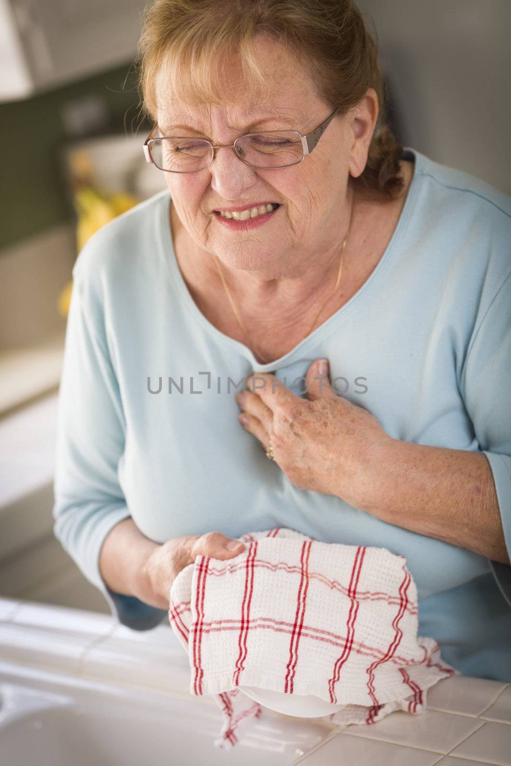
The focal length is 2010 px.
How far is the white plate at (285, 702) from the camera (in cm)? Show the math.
Edge pixels: (240, 692), (343, 708)
True span ≈ 7.7 cm
Span in the image = √((343 - 240)² + (708 - 692)²) = 104 px
Depth = focal length · true span / span in the image = 2010 · 7.7 / 104 = 148.8 cm
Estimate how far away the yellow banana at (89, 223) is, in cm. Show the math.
Edge pixels: (131, 194), (60, 310)
True span ≈ 18.2 cm
Span in the image = √((131 - 60)² + (310 - 194)²) = 136 px
Depth = focal length · true span / span in the image = 2010 · 18.2 / 136 = 269.0 cm
